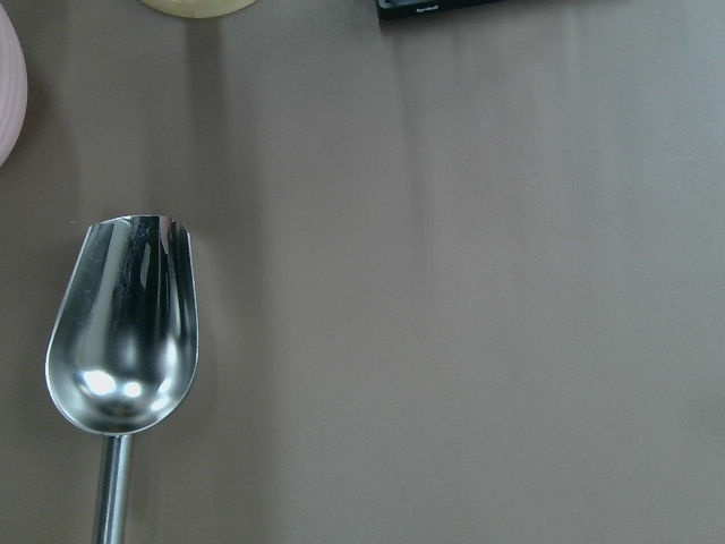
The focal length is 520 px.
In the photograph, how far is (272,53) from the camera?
373 mm

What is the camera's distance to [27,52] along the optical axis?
373 millimetres

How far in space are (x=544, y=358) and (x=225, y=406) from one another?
23.0 cm

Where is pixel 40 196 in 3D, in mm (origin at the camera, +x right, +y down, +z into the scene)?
(-231, -53, 373)

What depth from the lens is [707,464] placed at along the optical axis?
373mm

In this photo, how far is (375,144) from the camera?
0.373 metres

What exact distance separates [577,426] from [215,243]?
289mm

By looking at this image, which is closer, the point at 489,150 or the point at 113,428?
the point at 113,428

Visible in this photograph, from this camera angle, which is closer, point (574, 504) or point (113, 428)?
point (113, 428)

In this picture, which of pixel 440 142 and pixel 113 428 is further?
pixel 440 142

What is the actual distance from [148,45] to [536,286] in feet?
1.067

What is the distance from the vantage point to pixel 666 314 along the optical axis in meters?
0.373

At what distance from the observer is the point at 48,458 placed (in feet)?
1.221

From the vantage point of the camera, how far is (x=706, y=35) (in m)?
0.373

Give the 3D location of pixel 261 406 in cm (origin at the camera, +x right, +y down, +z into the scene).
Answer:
(-7.3, 9.7, 37.4)

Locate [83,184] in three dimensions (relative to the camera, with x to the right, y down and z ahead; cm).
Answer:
(-20.0, -6.1, 37.3)

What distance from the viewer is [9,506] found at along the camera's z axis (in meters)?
0.371

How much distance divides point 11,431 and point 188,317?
156 mm

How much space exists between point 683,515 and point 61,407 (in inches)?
16.95

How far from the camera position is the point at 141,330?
13.49 inches
